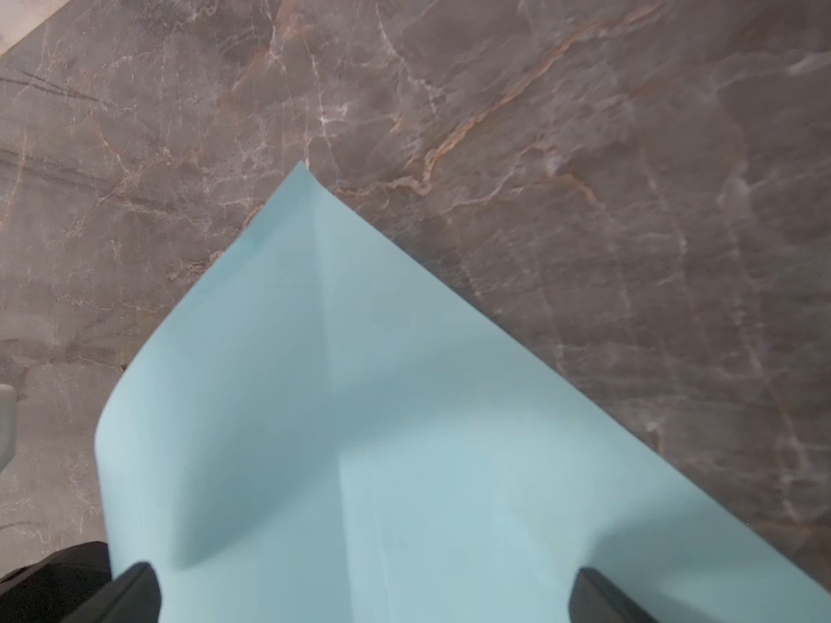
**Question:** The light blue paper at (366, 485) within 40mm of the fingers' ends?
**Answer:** yes

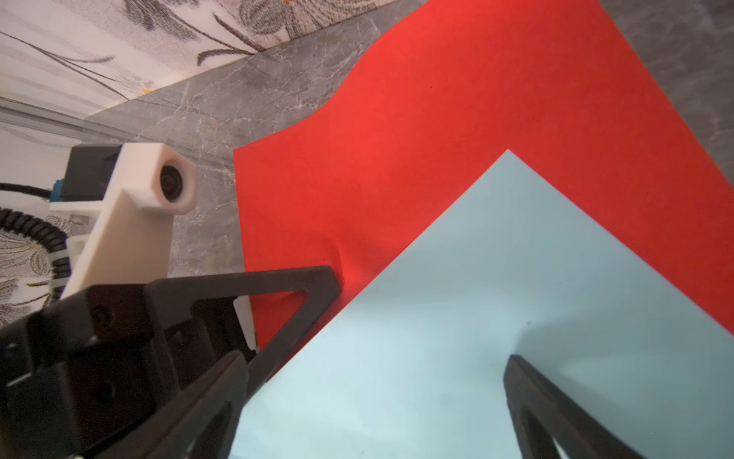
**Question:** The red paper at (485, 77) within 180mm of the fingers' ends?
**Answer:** yes

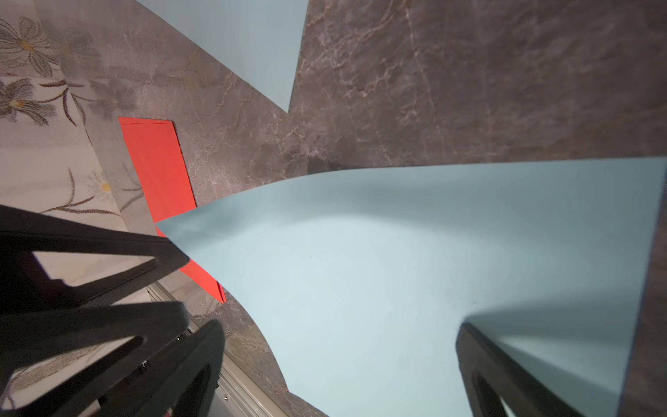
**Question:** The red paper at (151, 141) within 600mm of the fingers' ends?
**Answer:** yes

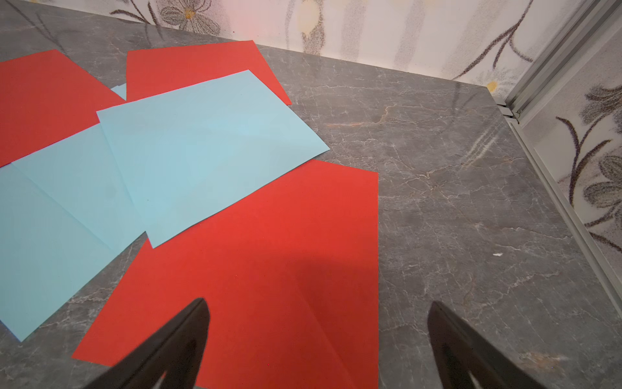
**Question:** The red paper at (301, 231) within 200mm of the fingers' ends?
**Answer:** yes

